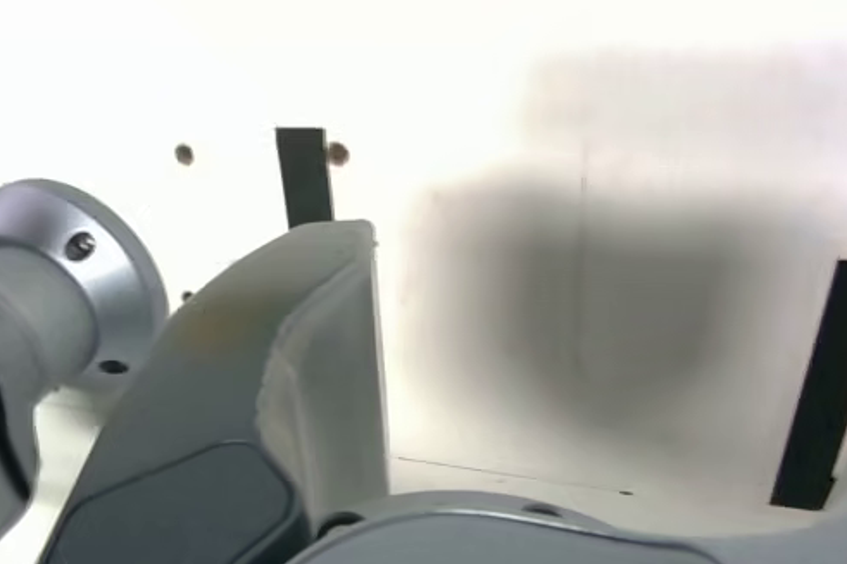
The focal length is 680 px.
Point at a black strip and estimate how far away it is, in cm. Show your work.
Pixel: (306, 178)
Endpoints: (281, 178), (329, 171)
Apparent span = sqrt((329 - 281)**2 + (178 - 171)**2) = 49 px
Physical span ~ 1.9 cm
Distance = focal length * physical span / apparent span = 680 * 1.9 / 49 = 26.4 cm
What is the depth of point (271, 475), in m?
0.07
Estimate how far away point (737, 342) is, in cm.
23.7
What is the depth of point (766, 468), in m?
0.26
